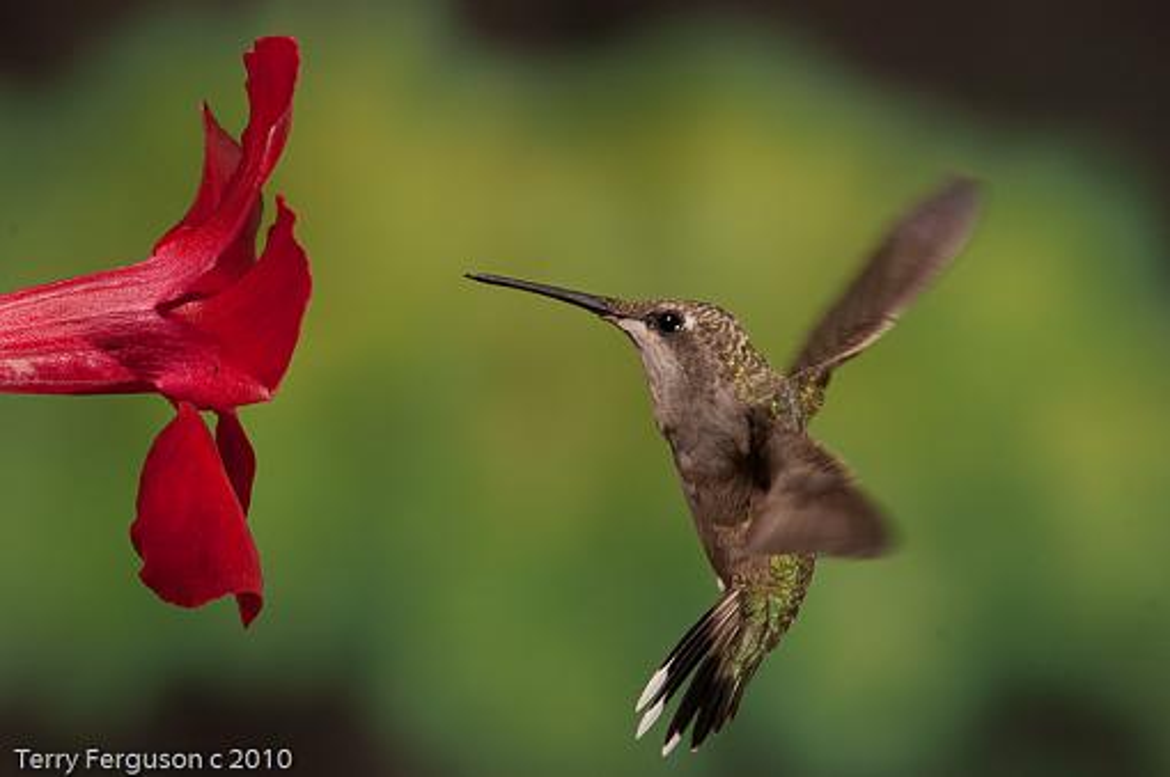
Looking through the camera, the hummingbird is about 29.0 cm away.
